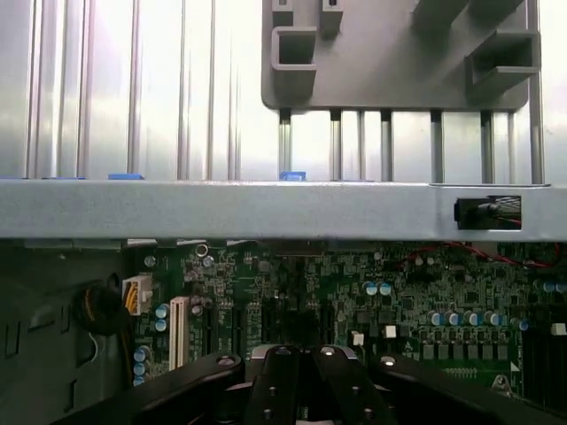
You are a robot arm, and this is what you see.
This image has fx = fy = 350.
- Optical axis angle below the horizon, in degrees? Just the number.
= 86
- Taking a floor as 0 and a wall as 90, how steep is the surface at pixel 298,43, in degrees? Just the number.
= 70
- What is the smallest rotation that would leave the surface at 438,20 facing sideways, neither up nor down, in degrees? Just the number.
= 0
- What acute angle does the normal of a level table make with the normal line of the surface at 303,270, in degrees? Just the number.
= 4
